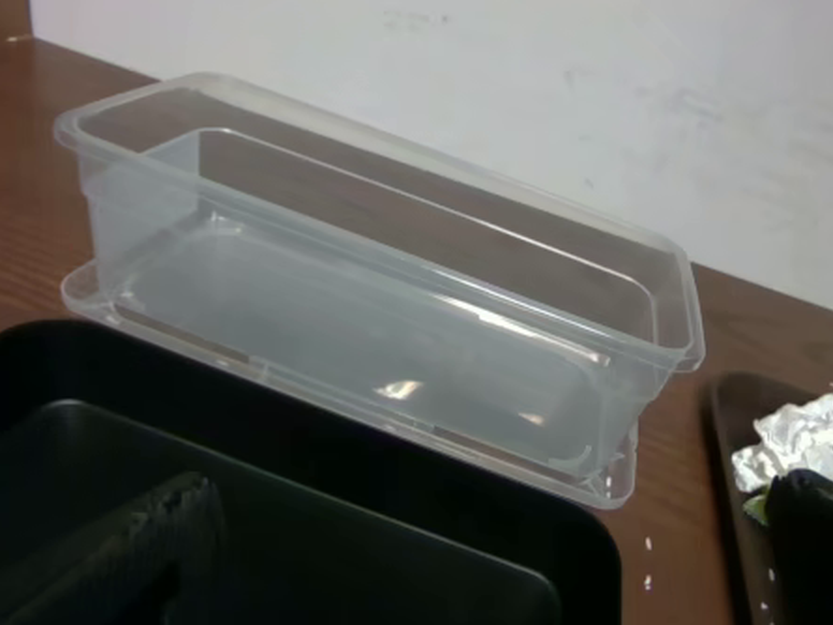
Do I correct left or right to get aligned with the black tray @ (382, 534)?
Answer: left
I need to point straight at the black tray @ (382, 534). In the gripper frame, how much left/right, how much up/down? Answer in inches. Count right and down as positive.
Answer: (-1.9, 5.7)
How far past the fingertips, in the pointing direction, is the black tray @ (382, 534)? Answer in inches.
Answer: 4.9
